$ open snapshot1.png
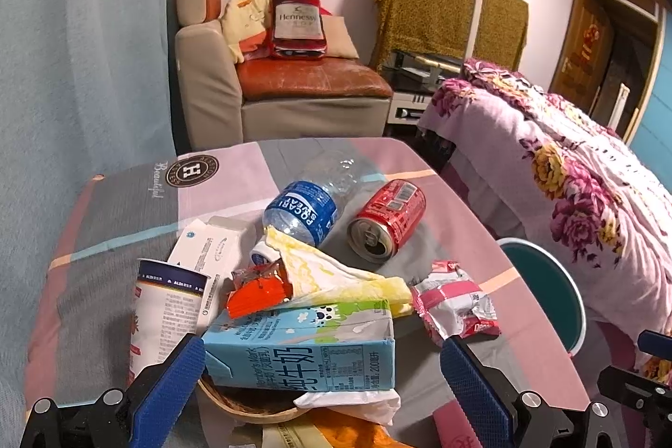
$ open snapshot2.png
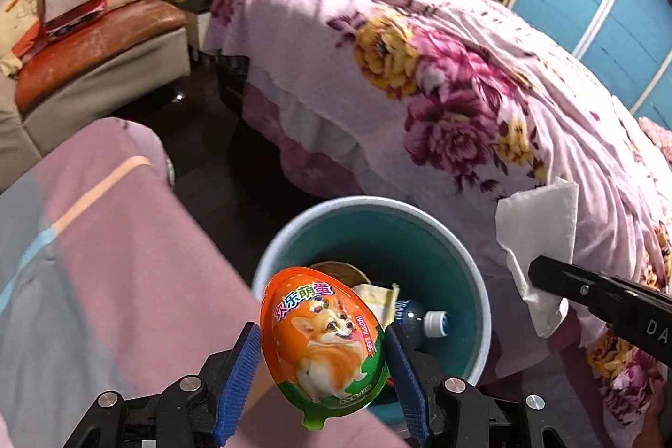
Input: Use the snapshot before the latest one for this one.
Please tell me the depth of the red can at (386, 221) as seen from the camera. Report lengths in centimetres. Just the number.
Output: 26.5
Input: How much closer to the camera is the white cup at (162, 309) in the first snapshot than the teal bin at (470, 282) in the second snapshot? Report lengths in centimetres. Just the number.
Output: 11.0
